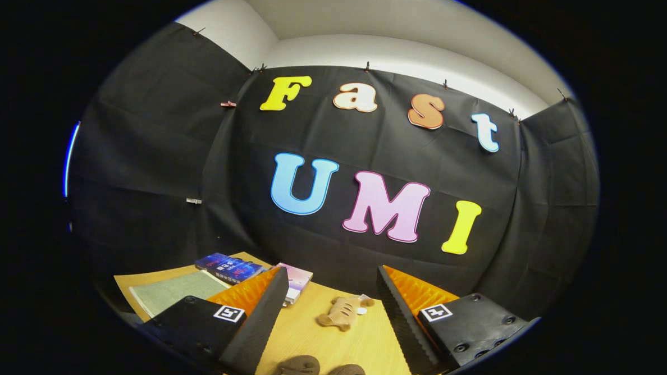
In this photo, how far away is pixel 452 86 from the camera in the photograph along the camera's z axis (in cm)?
84.8

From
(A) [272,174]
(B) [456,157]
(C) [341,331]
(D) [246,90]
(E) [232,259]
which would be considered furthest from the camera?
(D) [246,90]

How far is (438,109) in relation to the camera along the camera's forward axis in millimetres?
829

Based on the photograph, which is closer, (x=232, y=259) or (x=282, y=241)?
(x=232, y=259)

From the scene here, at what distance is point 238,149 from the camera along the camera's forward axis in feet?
3.481

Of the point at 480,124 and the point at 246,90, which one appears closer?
the point at 480,124

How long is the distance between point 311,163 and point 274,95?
2.210ft

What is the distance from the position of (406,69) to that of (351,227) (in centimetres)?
120.9

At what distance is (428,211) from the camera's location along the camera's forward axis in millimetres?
776

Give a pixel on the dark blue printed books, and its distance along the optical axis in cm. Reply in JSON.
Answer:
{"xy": [230, 267], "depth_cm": 59.7}

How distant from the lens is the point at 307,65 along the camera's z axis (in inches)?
41.68

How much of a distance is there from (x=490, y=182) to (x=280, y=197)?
1.148 meters

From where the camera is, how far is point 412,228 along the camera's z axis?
776mm

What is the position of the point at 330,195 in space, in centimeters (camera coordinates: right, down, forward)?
(-1.2, 4.4, 87.1)

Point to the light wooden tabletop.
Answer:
(331, 344)

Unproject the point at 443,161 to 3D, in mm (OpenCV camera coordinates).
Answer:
(546, -154, 792)

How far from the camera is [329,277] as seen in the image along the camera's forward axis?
81.4 centimetres

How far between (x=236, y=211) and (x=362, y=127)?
90.9cm

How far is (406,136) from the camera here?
2.760ft
